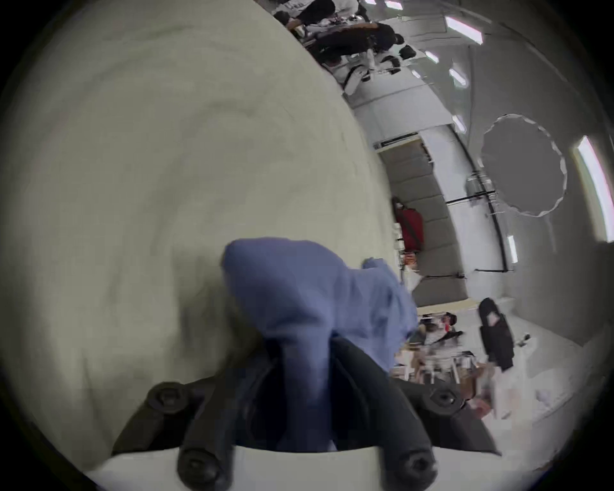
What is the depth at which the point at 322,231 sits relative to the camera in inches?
6.94

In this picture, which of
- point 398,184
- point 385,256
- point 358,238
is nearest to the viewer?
point 358,238

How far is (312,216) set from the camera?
0.542 feet

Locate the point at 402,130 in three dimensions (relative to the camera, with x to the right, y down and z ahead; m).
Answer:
(1.449, -1.759, 2.152)

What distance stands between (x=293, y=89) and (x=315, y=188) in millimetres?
184

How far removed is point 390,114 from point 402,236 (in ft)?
8.735

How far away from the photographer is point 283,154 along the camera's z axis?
14.8 cm

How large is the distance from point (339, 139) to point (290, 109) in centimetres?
18.8

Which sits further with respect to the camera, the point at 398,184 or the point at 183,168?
the point at 398,184

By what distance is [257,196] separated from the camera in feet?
0.370

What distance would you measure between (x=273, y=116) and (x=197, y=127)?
0.095 meters

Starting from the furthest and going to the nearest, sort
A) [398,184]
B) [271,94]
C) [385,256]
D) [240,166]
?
[398,184] > [385,256] > [271,94] > [240,166]

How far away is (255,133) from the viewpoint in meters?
0.121

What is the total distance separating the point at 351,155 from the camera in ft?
1.263

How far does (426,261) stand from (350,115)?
0.843 m

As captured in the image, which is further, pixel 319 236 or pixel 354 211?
pixel 354 211

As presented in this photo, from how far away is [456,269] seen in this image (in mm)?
777

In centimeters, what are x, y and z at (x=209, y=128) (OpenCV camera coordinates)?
(-6.0, -7.3, 8.7)

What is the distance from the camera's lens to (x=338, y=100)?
53.3cm

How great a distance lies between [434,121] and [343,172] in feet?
9.779

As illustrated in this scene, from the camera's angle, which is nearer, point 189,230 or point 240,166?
point 189,230

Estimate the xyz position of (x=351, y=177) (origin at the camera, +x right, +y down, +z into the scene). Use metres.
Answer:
(0.086, -0.133, 0.330)

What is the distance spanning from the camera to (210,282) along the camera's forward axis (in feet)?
0.247
